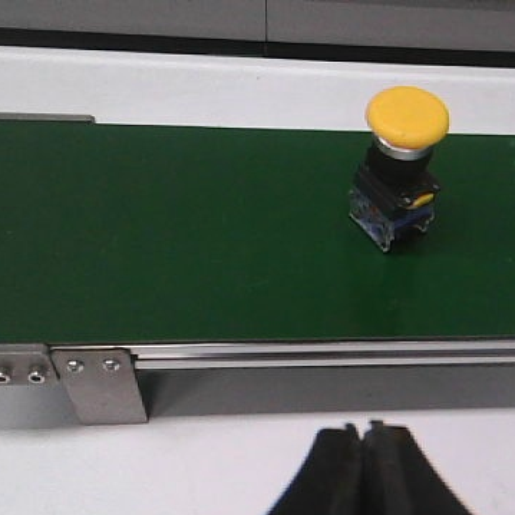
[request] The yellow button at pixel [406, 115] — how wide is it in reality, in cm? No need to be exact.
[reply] 4 centimeters.
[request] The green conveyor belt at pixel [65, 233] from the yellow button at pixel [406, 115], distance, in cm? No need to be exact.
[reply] 18 centimeters.
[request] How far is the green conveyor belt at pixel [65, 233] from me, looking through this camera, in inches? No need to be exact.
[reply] 14 inches.
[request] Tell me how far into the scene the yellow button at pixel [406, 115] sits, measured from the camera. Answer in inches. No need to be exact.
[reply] 12 inches.
